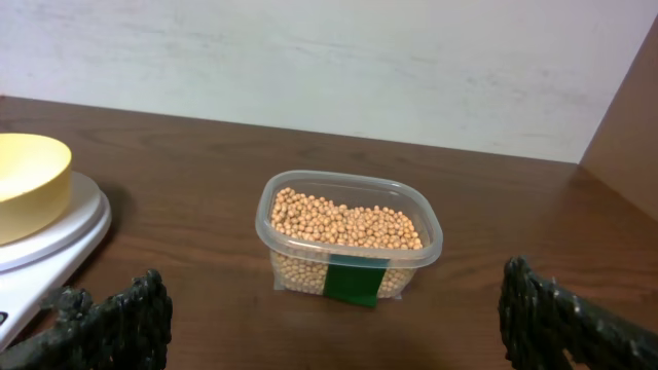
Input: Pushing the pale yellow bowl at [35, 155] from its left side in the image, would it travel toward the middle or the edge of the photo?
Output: the middle
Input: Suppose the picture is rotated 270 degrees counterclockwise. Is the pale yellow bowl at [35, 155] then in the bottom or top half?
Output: top
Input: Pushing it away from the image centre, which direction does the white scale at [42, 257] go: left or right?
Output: left
